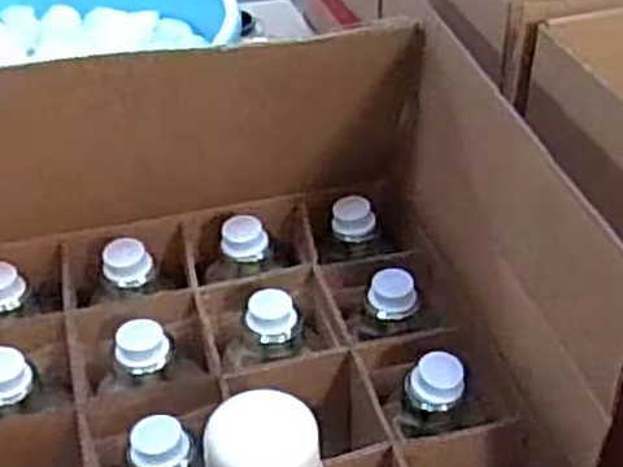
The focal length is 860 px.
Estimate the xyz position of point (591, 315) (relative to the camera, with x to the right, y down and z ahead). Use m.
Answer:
(0.173, 0.051, 0.516)

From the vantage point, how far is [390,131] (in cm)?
84.2

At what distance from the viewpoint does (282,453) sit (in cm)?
58.3

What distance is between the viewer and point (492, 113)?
61.8cm

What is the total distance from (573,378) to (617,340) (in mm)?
78

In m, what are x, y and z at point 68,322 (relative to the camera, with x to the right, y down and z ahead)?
(-0.204, 0.078, 0.753)

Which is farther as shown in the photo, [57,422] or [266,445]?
[57,422]

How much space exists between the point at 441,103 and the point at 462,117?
2.00 inches

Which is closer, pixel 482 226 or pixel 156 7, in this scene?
pixel 482 226

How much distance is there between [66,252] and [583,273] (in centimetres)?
51.3

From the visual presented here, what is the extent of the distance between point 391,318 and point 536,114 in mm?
226

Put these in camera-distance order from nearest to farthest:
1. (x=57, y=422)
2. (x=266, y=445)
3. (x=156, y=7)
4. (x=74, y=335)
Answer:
1. (x=266, y=445)
2. (x=57, y=422)
3. (x=74, y=335)
4. (x=156, y=7)

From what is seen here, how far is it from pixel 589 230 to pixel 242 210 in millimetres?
431

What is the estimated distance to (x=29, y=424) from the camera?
678 mm

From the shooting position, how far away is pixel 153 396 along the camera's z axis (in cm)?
70.5

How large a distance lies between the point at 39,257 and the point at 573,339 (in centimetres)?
51.3

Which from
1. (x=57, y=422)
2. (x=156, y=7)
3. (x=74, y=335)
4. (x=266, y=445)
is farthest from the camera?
(x=156, y=7)

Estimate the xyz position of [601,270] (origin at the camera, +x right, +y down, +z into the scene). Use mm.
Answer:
(171, 22, 493)

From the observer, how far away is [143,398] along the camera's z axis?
2.312 feet

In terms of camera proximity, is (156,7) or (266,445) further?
(156,7)

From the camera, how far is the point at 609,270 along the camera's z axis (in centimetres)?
48.4

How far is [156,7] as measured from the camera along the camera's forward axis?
1031 mm

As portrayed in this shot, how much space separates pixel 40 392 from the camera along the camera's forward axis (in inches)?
28.83
